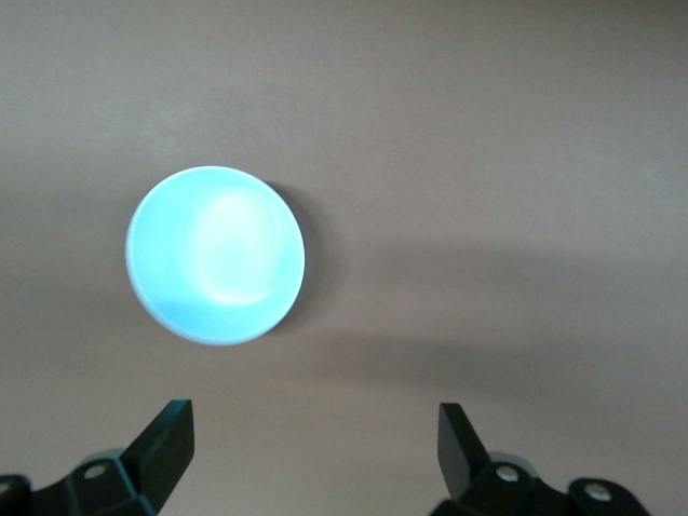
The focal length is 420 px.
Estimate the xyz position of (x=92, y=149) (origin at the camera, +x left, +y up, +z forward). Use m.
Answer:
(0.190, 0.082, 0.315)

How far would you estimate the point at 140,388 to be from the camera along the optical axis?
34.6cm

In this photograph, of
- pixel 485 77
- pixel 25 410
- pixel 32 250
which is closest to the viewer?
pixel 485 77

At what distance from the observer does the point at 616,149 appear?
30.1 cm

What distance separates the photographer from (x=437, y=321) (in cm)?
32.7

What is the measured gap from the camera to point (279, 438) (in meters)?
0.349

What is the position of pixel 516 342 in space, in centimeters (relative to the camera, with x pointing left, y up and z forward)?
(-13.7, -6.7, 32.8)

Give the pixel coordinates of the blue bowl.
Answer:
[215, 254]

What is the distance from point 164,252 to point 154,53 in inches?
5.68

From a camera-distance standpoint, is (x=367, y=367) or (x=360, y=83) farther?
(x=367, y=367)

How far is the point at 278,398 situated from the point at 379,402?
0.274 feet

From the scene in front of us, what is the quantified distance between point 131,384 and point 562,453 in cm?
36.3

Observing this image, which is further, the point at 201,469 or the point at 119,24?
the point at 201,469

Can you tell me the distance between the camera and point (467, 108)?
30.1cm

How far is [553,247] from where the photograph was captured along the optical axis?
0.315m

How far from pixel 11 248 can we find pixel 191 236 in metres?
0.149

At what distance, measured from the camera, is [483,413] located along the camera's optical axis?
338 millimetres

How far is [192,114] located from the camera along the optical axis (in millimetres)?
308
